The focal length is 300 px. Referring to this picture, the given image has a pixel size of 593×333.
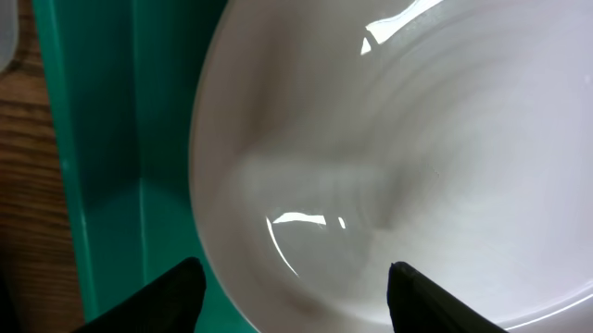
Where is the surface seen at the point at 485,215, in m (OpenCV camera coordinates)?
(0.067, 0.017, 0.107)

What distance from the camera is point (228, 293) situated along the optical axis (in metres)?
0.10

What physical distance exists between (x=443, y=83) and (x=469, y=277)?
8.0cm

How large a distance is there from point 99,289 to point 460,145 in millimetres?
135

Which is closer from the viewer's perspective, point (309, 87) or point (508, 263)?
point (309, 87)

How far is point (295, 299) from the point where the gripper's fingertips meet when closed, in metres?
0.03

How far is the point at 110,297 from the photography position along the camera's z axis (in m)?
0.11

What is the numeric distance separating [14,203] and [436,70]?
5.99 inches

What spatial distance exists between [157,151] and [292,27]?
2.34 inches

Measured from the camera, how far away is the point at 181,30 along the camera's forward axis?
8.6 cm

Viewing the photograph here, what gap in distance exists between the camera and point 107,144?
0.09 metres

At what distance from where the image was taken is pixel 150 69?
0.09m

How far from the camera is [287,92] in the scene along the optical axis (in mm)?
84

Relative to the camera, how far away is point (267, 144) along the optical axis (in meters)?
0.09

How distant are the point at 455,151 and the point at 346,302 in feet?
0.23

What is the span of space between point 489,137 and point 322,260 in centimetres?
7.0

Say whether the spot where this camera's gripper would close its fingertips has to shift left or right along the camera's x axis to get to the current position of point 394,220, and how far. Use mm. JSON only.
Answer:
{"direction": "right", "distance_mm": 35}

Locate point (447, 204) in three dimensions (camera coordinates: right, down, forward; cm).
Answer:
(5.3, 1.3, 10.5)

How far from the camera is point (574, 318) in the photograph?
0.398ft

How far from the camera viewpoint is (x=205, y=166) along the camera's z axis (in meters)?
0.09

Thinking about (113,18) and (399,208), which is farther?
(399,208)

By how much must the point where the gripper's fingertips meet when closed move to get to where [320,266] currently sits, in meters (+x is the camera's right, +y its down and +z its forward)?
(0.009, 0.004, 0.017)

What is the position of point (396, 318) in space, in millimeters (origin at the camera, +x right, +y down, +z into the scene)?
(29, 45, 89)

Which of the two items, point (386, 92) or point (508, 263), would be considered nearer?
point (386, 92)

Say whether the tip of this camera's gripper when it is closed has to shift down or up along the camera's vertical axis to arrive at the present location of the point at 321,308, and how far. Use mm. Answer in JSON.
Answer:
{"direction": "down", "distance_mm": 22}
